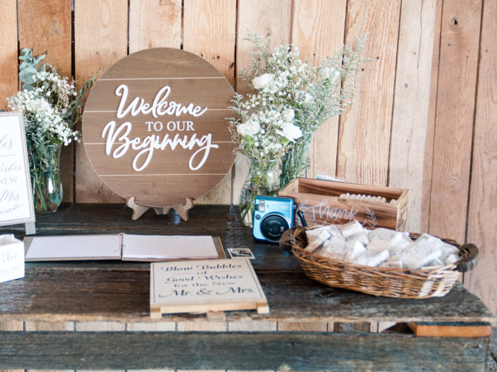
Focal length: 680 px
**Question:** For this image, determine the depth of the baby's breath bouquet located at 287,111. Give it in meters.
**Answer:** Approximately 1.65 m.

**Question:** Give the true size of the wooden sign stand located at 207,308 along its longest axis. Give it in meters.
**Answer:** Maybe 0.22 m.

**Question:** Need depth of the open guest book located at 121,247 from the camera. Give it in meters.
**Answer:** About 1.58 m.

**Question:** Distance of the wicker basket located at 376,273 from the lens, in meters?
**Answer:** Approximately 1.32 m.

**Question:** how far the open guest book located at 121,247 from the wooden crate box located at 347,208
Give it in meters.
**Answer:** Roughly 0.53 m.

